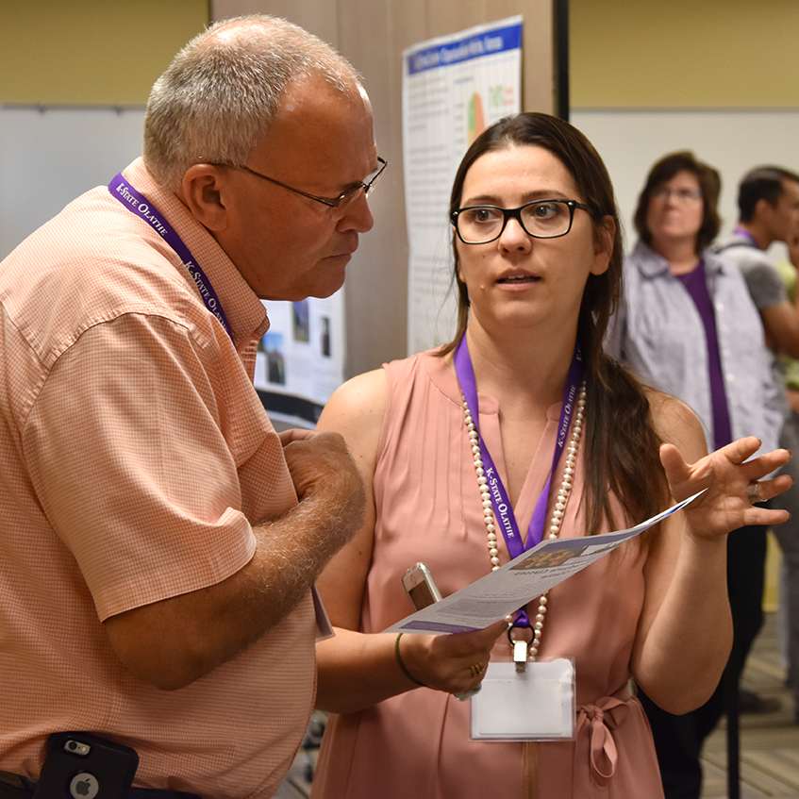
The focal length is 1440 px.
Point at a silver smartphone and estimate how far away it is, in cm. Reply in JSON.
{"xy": [424, 598], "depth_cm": 134.0}
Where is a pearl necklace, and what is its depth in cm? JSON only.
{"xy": [557, 505], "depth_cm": 148.8}
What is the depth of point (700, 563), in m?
1.392
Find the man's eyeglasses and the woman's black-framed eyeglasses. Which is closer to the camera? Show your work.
Man's eyeglasses: at (326, 201), depth ≈ 121.6 cm
Woman's black-framed eyeglasses: at (524, 215), depth ≈ 151.9 cm
Depths: 121.6 < 151.9
Closer: man's eyeglasses
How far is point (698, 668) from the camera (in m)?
1.467
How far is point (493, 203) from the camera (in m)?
1.527
